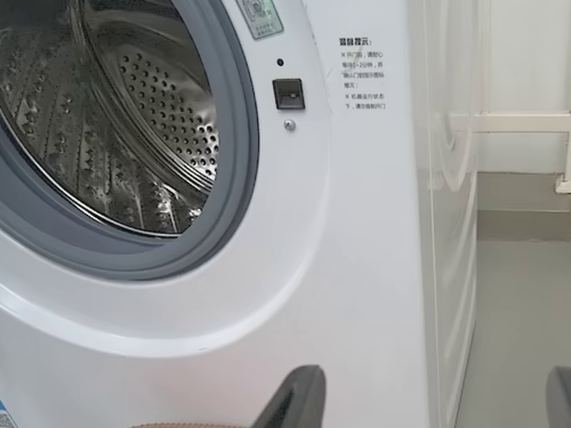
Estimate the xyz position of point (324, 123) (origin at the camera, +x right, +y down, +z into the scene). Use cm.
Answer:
(2.9, -6.4, 42.5)

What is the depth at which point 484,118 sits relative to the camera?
1157 millimetres

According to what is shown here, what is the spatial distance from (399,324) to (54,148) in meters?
0.467

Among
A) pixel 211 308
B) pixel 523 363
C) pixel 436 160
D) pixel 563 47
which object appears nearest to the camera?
pixel 436 160

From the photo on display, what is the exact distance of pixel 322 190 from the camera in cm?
44.8

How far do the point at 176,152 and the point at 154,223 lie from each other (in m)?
0.112

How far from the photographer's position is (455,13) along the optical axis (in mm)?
516

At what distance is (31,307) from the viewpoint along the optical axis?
62.2 cm

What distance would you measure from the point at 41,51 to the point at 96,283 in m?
0.315

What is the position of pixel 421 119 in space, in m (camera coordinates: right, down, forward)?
(0.095, -0.067, 0.402)

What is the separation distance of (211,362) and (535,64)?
94.1cm

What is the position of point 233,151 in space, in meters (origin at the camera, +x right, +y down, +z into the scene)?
(-0.038, -0.045, 0.459)

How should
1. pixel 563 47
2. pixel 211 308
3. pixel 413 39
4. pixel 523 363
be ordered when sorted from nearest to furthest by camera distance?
1. pixel 413 39
2. pixel 211 308
3. pixel 523 363
4. pixel 563 47

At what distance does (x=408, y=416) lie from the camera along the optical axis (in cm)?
49.0

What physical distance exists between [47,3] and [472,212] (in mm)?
564

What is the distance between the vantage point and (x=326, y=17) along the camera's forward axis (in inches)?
14.95

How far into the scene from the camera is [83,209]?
0.652 m

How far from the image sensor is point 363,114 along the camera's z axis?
394 mm

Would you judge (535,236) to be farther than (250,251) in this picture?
Yes

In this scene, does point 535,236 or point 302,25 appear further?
point 535,236

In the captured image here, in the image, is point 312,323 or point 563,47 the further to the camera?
point 563,47

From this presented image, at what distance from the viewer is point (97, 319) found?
60.3 cm

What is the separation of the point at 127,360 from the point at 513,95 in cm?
95.3
